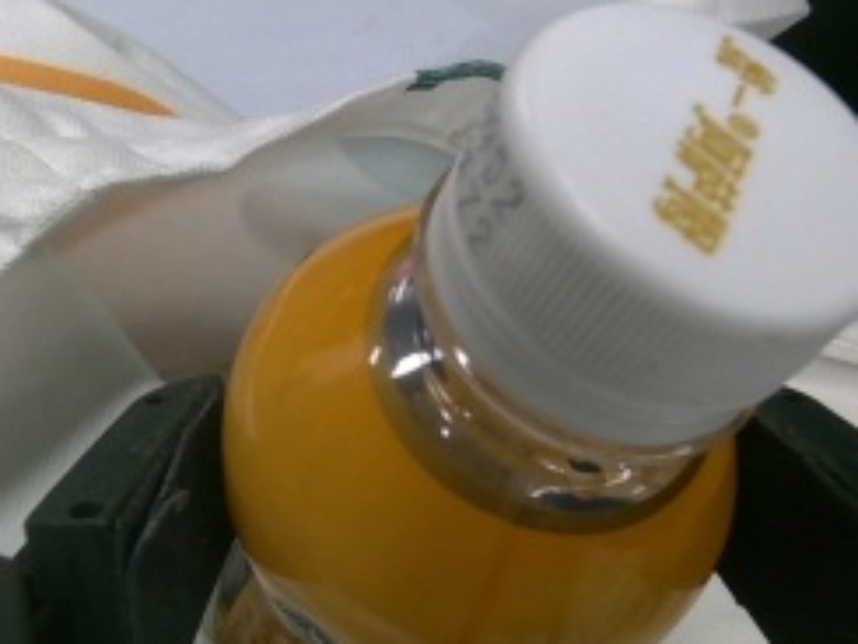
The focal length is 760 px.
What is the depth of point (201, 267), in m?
0.17
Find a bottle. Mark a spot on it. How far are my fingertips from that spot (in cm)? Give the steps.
Where the fingertips would meet: at (461, 421), depth ≈ 11.2 cm
Bottle: at (513, 355), depth ≈ 4.4 cm
Forward = object depth − fingertip depth = 4.4 − 11.2 = -6.8 cm
Right of the fingertips ≈ -0.3 cm
Down from the fingertips ≈ -0.8 cm
Straight-line distance = √(forward² + right² + down²) = √((-6.8)² + (-0.3)² + (-0.8)²) = 6.9 cm
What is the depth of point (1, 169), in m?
0.11
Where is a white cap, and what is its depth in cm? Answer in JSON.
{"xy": [663, 236], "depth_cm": 3.7}
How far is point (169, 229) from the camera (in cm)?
16.6
